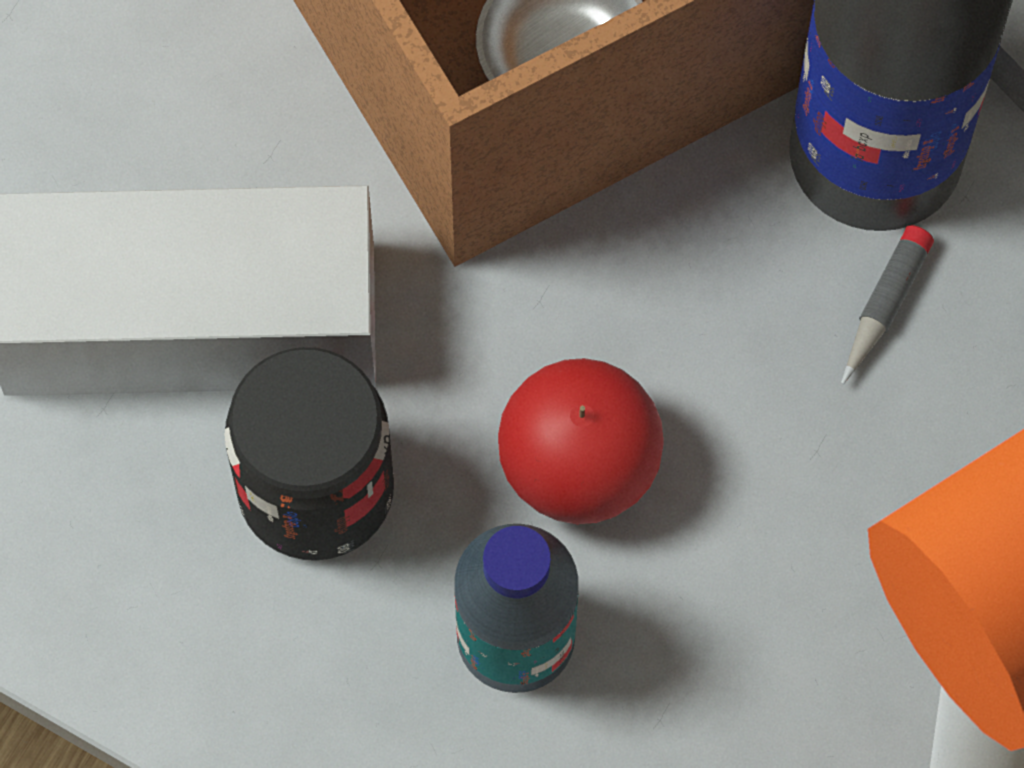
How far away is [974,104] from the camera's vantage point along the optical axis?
1683 millimetres

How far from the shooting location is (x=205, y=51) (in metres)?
1.822

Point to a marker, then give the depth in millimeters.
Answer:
(889, 293), 1760 millimeters

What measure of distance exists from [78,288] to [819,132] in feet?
1.187

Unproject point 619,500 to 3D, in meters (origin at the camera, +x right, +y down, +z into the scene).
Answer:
(0.051, 0.055, 1.689)

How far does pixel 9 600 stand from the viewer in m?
1.721

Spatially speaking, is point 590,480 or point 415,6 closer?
point 590,480

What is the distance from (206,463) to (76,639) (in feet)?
0.351

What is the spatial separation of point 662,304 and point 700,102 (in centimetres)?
10.1

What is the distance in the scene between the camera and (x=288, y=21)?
182.8 cm

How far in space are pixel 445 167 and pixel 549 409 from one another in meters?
0.123

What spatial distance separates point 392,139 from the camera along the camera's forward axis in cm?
176.7

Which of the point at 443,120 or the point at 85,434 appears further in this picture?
the point at 85,434

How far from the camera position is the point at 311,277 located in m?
1.700

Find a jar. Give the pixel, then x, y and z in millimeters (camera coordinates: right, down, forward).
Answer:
[310,453], at (-92, 32, 1637)

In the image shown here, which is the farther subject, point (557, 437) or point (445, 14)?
point (445, 14)

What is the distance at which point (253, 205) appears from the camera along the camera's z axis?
171.3cm

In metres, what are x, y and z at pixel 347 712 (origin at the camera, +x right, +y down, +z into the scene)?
(-0.078, 0.156, 1.702)

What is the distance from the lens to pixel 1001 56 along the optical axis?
1.789m
